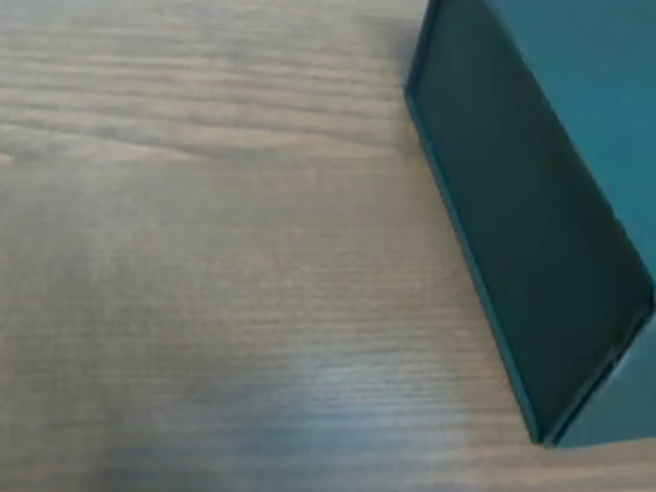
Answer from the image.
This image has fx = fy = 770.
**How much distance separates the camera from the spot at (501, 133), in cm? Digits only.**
26.3

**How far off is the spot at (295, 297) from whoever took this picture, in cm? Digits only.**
27.6

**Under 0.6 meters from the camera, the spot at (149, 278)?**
yes

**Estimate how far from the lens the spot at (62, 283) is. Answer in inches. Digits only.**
10.4

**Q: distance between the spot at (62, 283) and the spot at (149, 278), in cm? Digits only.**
3.0

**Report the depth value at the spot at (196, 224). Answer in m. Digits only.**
0.292

